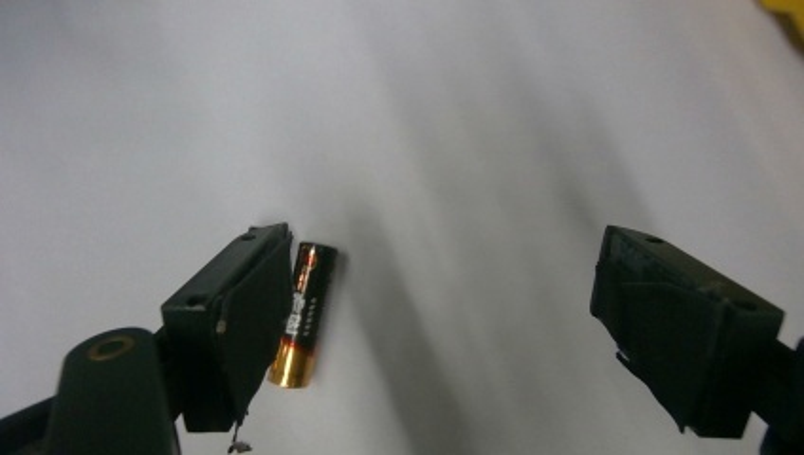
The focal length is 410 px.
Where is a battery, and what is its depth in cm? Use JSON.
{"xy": [291, 368], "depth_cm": 14.1}
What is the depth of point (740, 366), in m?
0.06
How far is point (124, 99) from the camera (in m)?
0.16
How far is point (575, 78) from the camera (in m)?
0.17
